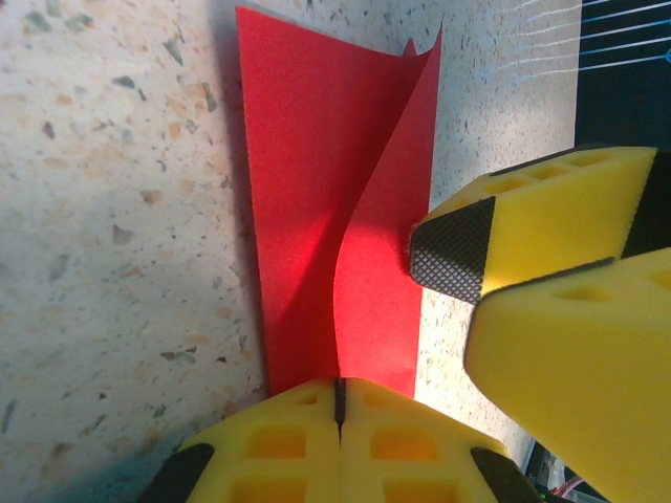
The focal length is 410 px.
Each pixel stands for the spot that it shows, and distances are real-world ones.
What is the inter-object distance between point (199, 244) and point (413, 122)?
0.245ft

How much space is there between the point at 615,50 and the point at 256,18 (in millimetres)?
593

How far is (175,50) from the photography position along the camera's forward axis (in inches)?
2.50

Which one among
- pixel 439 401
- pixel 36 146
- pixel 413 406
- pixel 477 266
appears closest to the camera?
pixel 36 146

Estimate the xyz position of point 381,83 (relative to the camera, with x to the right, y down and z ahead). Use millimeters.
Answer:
(12, -43, 105)

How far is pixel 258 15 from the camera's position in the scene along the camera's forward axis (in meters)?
0.07

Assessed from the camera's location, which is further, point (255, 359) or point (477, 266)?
point (477, 266)

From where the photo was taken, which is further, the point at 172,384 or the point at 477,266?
the point at 477,266

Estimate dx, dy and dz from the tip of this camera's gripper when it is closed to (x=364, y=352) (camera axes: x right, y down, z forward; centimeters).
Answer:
(0.6, -0.7, 1.5)

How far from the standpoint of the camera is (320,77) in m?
0.09

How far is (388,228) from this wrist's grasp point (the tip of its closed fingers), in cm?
4.6

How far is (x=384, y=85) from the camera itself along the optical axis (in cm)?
10.6

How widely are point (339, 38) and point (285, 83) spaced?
0.03 m

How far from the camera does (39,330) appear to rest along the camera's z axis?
0.05 metres

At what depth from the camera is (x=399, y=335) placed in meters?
0.12

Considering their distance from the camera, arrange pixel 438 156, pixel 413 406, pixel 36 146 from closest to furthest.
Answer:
pixel 36 146 → pixel 413 406 → pixel 438 156

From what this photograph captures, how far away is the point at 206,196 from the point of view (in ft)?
0.23

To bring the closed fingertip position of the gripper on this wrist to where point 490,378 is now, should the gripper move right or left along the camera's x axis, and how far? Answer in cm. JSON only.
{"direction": "right", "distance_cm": 2.3}

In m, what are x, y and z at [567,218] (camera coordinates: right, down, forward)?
(0.058, -0.008, 0.102)

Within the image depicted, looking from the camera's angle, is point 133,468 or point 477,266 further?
point 477,266

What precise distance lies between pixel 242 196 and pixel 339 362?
0.05 metres

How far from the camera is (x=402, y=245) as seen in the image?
0.12 meters

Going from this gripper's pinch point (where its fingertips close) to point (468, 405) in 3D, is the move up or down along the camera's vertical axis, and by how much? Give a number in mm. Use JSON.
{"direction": "down", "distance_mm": 45}

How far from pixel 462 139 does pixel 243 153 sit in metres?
0.12

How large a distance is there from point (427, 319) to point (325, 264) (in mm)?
75

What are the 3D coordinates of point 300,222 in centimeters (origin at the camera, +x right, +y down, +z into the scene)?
(-0.7, -0.6, 8.6)

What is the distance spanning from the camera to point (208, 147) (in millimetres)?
70
